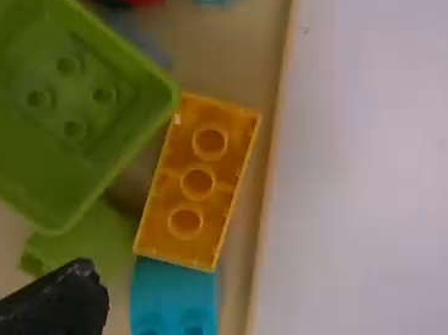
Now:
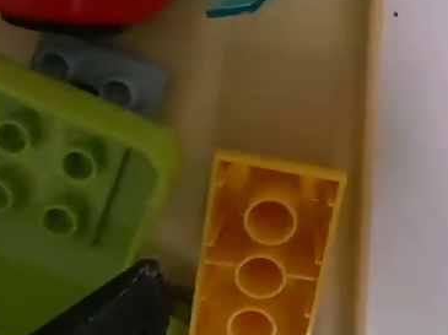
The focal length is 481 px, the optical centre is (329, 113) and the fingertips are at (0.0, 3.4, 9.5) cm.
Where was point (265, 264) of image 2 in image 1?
[201, 176]
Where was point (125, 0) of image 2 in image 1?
out of view
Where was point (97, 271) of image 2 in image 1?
[85, 174]
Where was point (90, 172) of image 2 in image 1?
[108, 100]
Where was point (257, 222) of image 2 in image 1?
[200, 144]
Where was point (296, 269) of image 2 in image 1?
[222, 181]
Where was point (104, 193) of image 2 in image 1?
[108, 120]
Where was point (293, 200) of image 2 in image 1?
[226, 130]
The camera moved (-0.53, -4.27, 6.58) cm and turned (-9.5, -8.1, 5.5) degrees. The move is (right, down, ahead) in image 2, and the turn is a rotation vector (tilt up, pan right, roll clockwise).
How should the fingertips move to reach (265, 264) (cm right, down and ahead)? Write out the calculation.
Same point in image 1: (201, 176)
Lens distortion: small
With the camera's turn undone = (201, 176) rotated by (9.5, 8.1, -5.5) degrees = (275, 104)
Parallax in y = 104 - 264 = -160 px
Pixels from centre = 104 - 113 = -9 px
Depth = (focal length * move down - pixels from centre * move ahead) / parallax = (481 * (-4.27) - (-9) * 6.58) / (-160) = (-2053.87 - (-59.22)) / (-160) = -1994.65 / (-160) = 12.5 cm
Right of the camera = (x - centre x) * depth / focal length = (265 - 329) * 12.5 / 481 = -1.7 cm
Down from the camera = (y - centre y) * depth / focal length = (264 - 113) * 12.5 / 481 = 3.9 cm
Offset = (right, down, depth) - fingertips = (-1.7, 3.9, 12.5) - (0.0, 3.4, 9.5) = (-1.7, 0.5, 3.0) cm
If I closed now, would that point be between the fingertips? no
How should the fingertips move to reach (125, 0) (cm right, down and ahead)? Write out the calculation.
Same point in image 1: out of view, so can't triangulate
Depth: about 10.2 cm
Right of the camera = (x - centre x) * depth / focal length = (125 - 329) * 10.2 / 481 = -4.3 cm
Down from the camera = (y - centre y) * depth / focal length = (0 - 113) * 10.2 / 481 = -2.4 cm
Offset = (right, down, depth) - fingertips = (-4.3, -2.4, 10.2) - (0.0, 3.4, 9.5) = (-4.3, -5.8, 0.7) cm
If I closed now, would that point be between the fingertips? no
